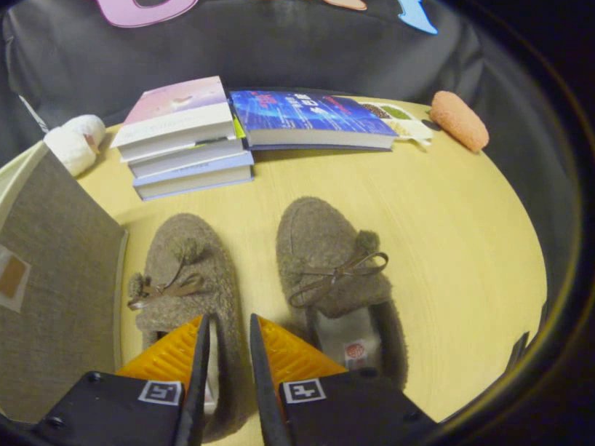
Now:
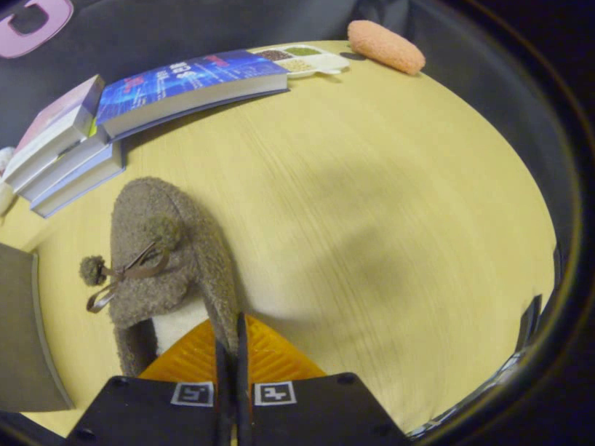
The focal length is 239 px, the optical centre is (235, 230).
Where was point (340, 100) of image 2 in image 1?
[426, 168]
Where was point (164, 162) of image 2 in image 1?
[295, 185]
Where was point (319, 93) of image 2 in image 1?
[410, 158]
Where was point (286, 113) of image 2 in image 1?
[392, 170]
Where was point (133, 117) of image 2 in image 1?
[282, 135]
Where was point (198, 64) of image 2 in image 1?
[322, 102]
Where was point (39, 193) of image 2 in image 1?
[153, 172]
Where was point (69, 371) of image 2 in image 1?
hidden
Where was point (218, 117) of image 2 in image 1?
[341, 158]
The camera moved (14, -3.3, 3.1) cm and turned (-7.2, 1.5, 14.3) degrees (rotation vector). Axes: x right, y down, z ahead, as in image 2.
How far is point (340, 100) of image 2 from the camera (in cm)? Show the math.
Same point in image 1: (426, 168)
Lens distortion: too large to triangulate
Depth ≈ 26.7 cm
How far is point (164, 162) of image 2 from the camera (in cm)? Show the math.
Same point in image 1: (295, 185)
Lens distortion: too large to triangulate
Depth ≈ 27.7 cm
